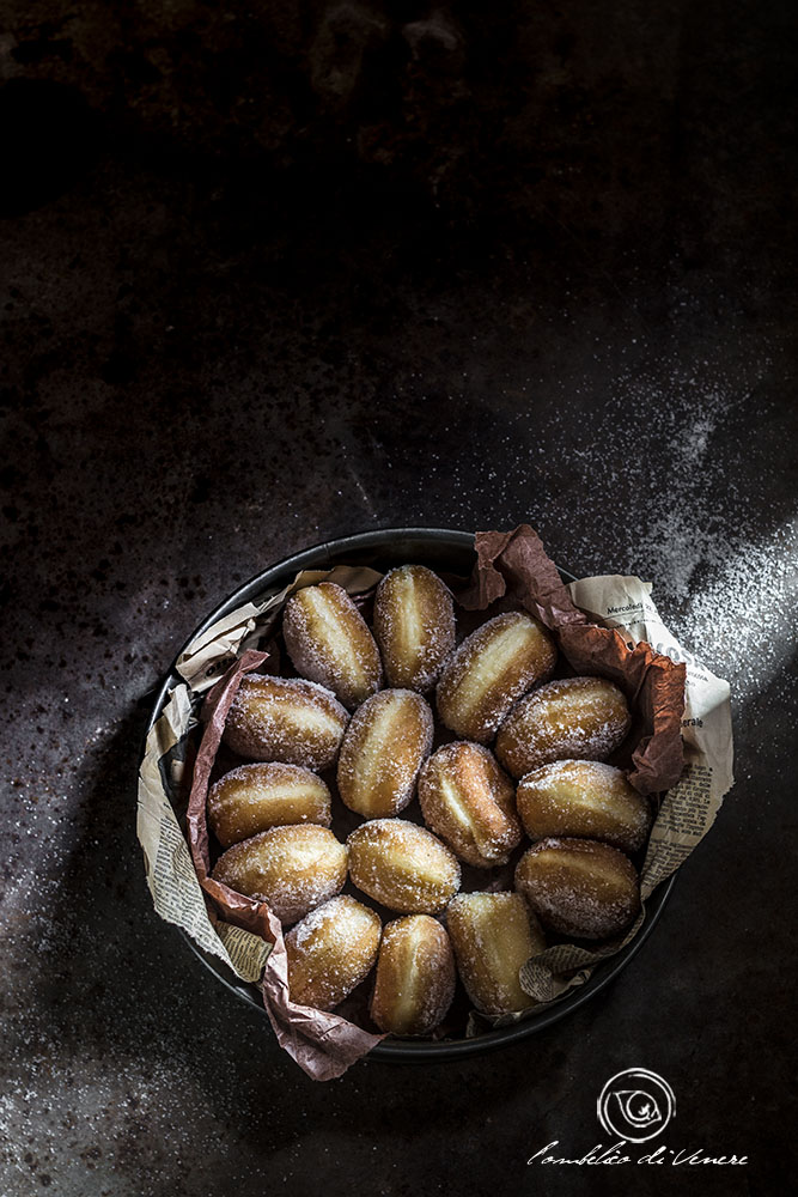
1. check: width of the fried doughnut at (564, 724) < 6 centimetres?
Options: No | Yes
Yes
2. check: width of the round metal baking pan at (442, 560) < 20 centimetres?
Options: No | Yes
No
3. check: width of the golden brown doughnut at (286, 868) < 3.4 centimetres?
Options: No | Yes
No
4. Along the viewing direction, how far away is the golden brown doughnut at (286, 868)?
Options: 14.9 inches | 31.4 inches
31.4 inches
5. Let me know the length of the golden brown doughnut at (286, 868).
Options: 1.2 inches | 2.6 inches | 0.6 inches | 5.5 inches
2.6 inches
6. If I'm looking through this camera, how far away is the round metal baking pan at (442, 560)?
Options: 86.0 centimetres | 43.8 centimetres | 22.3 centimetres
86.0 centimetres
